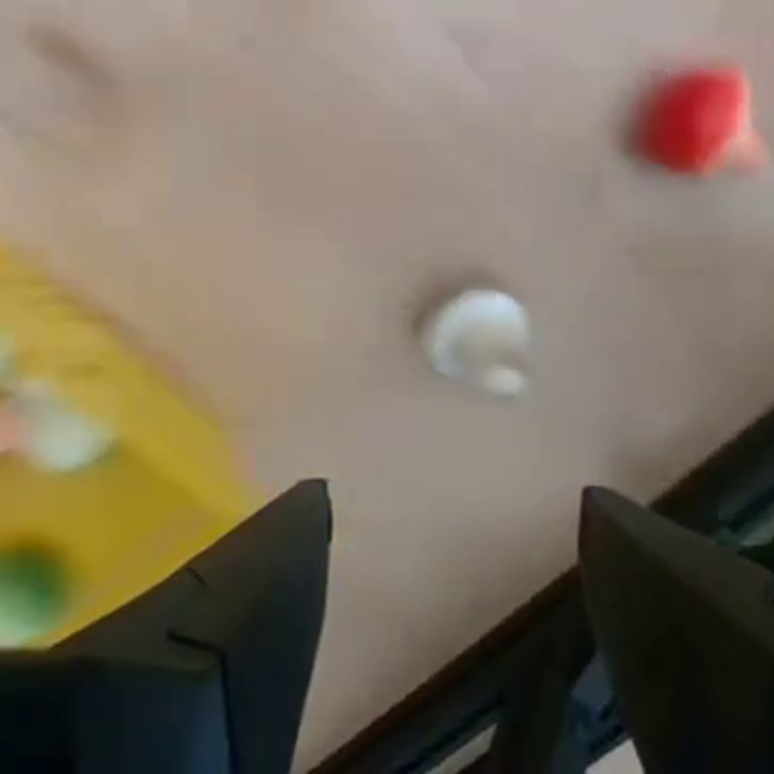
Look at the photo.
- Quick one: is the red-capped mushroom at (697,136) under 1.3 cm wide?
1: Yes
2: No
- 2: No
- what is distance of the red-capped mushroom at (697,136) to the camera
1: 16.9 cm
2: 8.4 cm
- 1: 16.9 cm
